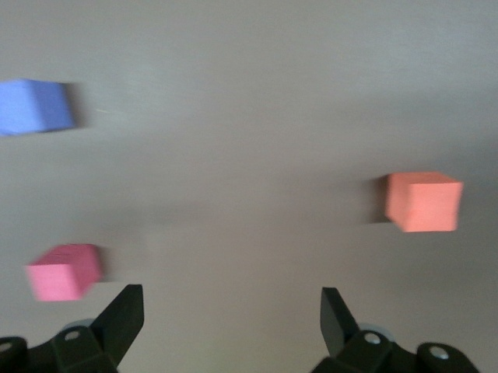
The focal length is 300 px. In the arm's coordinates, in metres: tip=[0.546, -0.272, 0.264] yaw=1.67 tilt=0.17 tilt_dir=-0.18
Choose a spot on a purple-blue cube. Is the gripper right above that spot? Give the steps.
Purple-blue cube: at (33, 105)
Going straight down, the gripper lands at: (253, 185)
Gap right in the picture ≈ -0.253 m
Gap up in the picture ≈ 0.114 m
Picture right, in the arm's axes = (cos(yaw), sin(yaw)) = (cos(1.67), sin(1.67)) = (-0.099, 0.995)
Picture up, in the arm's axes = (-sin(yaw), cos(yaw)) = (-0.995, -0.099)
Move = gap right * picture right + gap up * picture up = -0.253 * (-0.099, 0.995) + 0.114 * (-0.995, -0.099) = (-0.088, -0.263) m
New position = tip + move = (0.546, -0.272) + (-0.088, -0.263) = (0.458, -0.535) m
Distance to move = sqrt((-0.088)^2 + (-0.263)^2) = 0.277 m
Lined up (within 0.02 m)? 0.277 >= 0.02, so no
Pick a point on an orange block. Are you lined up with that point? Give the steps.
Orange block: at (422, 203)
Going straight down, the gripper lands at: (253, 185)
Gap right in the picture ≈ 0.206 m
Gap up in the picture ≈ -0.010 m
Picture right, in the arm's axes = (cos(yaw), sin(yaw)) = (cos(1.67), sin(1.67)) = (-0.099, 0.995)
Picture up, in the arm's axes = (-sin(yaw), cos(yaw)) = (-0.995, -0.099)
Move = gap right * picture right + gap up * picture up = 0.206 * (-0.099, 0.995) + (-0.010) * (-0.995, -0.099) = (-0.010, 0.206) m
New position = tip + move = (0.546, -0.272) + (-0.010, 0.206) = (0.536, -0.066) m
Distance to move = sqrt((-0.010)^2 + 0.206^2) = 0.206 m
Lined up (within 0.02 m)? 0.206 >= 0.02, so no
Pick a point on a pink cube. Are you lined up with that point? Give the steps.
Pink cube: at (66, 271)
Going straight down, the gripper lands at: (253, 185)
Gap right in the picture ≈ -0.258 m
Gap up in the picture ≈ -0.108 m
Picture right, in the arm's axes = (cos(yaw), sin(yaw)) = (cos(1.67), sin(1.67)) = (-0.099, 0.995)
Picture up, in the arm's axes = (-sin(yaw), cos(yaw)) = (-0.995, -0.099)
Move = gap right * picture right + gap up * picture up = -0.258 * (-0.099, 0.995) + (-0.108) * (-0.995, -0.099) = (0.133, -0.246) m
New position = tip + move = (0.546, -0.272) + (0.133, -0.246) = (0.679, -0.518) m
Distance to move = sqrt(0.133^2 + (-0.246)^2) = 0.280 m
Lined up (within 0.02 m)? 0.280 >= 0.02, so no
